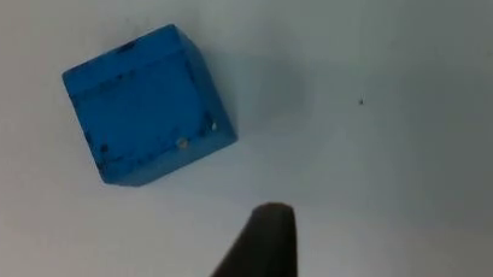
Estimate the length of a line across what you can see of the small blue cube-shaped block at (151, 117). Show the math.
True span ≈ 5.9 cm
Opposite edges: (120, 47), (175, 169)
Apparent span = sqrt((175 - 120)^2 + (169 - 47)^2) = 134 px
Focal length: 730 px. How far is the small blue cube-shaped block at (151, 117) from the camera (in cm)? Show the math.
Depth = focal length * true span / apparent span = 730 * 5.9 / 134 = 32.1 cm
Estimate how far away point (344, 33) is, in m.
0.353
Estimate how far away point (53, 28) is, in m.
0.361
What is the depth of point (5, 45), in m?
0.360
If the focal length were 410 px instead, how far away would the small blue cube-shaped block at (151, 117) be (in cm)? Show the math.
Depth = focal length * true span / apparent span = 410 * 5.9 / 134 = 18.1 cm
